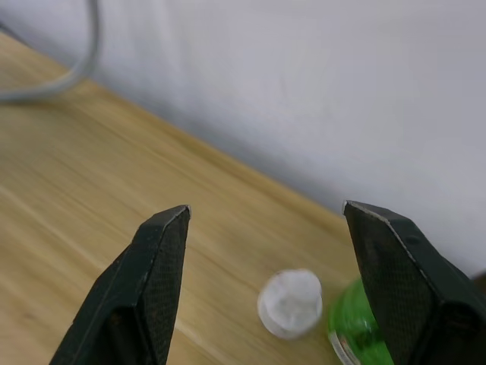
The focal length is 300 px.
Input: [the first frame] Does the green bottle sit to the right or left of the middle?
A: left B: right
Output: B
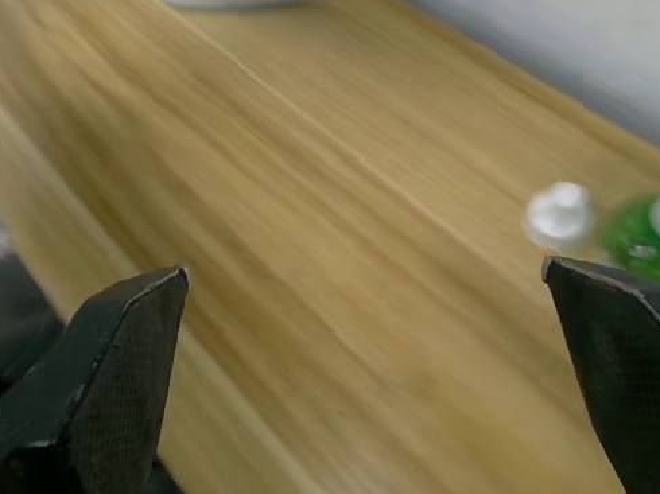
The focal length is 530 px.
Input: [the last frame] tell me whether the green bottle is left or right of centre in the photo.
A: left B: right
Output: B
